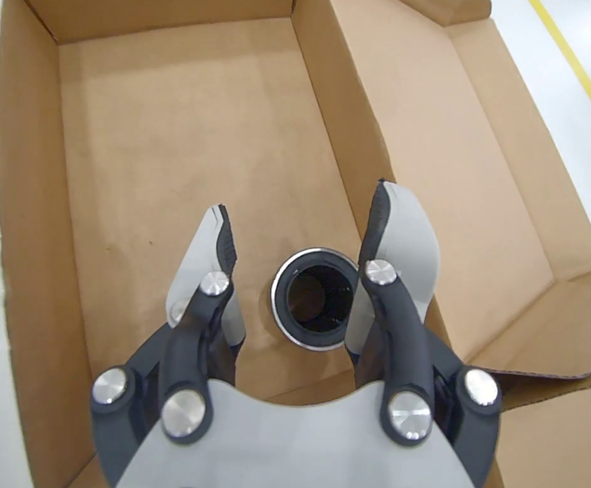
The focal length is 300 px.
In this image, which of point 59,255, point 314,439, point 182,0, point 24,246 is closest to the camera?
point 314,439

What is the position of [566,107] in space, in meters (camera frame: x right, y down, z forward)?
(1.141, -0.564, 1.099)

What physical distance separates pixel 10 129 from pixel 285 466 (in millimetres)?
223

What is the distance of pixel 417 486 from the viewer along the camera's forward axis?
0.173 feet

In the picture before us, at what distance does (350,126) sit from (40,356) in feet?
0.752

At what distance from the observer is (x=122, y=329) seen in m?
0.212

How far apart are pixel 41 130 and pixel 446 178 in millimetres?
282

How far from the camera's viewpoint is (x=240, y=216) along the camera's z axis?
0.758ft

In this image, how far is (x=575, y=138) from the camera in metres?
1.077

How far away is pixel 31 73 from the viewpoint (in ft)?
0.627

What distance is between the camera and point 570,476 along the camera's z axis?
0.190 m

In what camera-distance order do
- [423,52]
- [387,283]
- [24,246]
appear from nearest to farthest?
[387,283]
[24,246]
[423,52]

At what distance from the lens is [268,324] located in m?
0.224

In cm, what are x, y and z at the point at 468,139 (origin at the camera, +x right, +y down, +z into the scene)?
(15.5, -9.4, 25.3)

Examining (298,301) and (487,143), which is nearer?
(298,301)

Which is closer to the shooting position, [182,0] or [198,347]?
[198,347]

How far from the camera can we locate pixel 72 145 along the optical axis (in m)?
0.222

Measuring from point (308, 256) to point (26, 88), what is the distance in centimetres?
21.5

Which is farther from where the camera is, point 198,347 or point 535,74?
point 535,74

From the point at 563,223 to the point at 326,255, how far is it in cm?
29.0

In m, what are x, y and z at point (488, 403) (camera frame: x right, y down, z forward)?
(0.043, 0.036, 0.068)

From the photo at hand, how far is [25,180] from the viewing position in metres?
0.174

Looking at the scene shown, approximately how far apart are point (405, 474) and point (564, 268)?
34.1 centimetres
